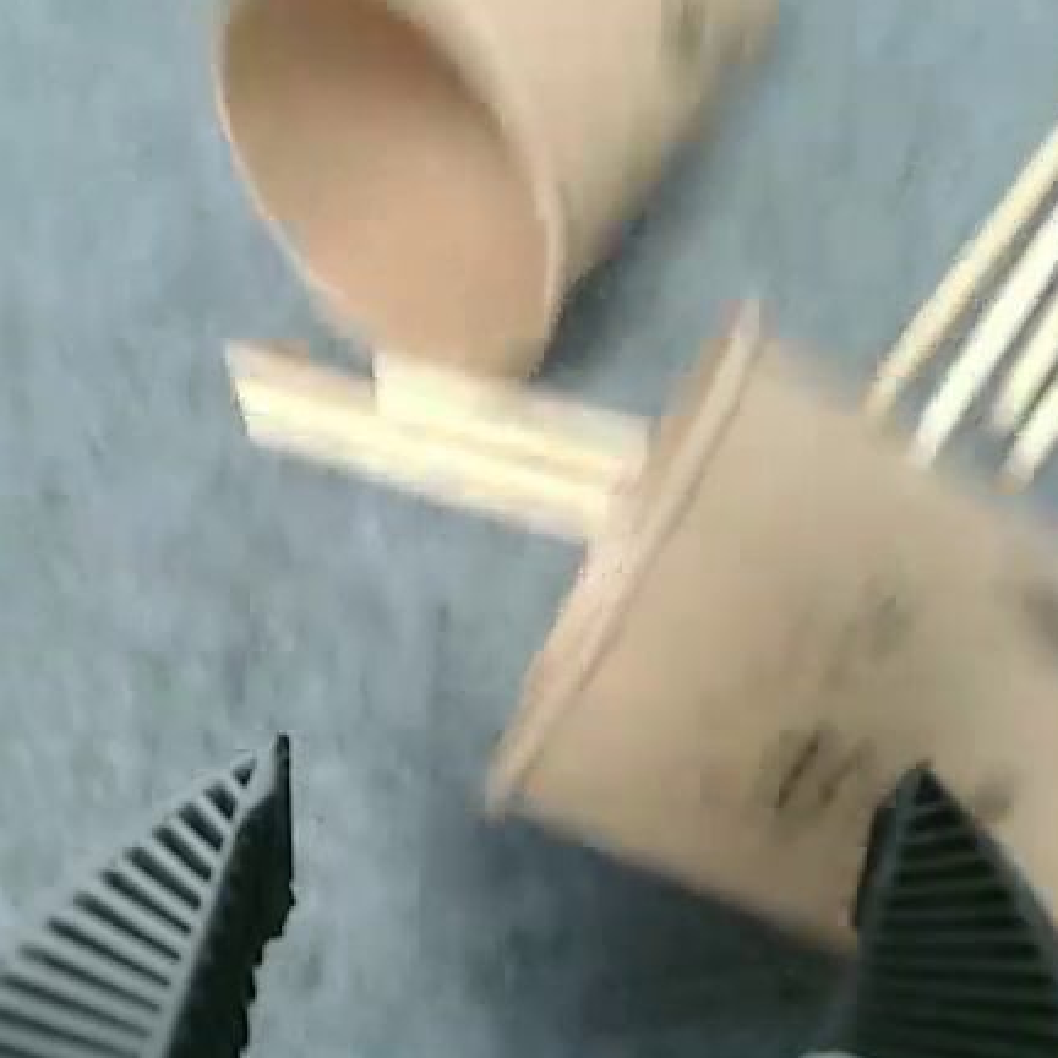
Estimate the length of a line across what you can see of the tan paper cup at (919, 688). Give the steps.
Actual span ~ 4.8 cm
Endpoints: (819, 933), (993, 509)
Span in the image = sqrt((993 - 819)**2 + (933 - 509)**2) = 458 px
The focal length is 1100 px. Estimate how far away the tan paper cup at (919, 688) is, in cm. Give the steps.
Depth = focal length * actual span / span in the image = 1100 * 4.8 / 458 = 11.5 cm
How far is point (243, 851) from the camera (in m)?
0.104
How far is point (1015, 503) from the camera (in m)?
0.178
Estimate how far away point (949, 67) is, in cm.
20.9
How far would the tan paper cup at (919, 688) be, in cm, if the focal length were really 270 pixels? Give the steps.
Depth = focal length * actual span / span in the image = 270 * 4.8 / 458 = 2.8 cm
